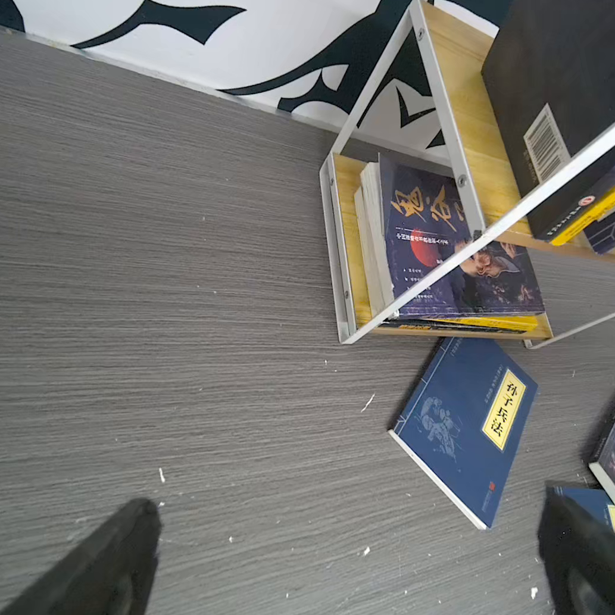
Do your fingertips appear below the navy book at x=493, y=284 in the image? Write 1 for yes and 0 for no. 1
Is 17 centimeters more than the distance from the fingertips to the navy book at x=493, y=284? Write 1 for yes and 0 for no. 0
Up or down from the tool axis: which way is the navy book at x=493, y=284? down
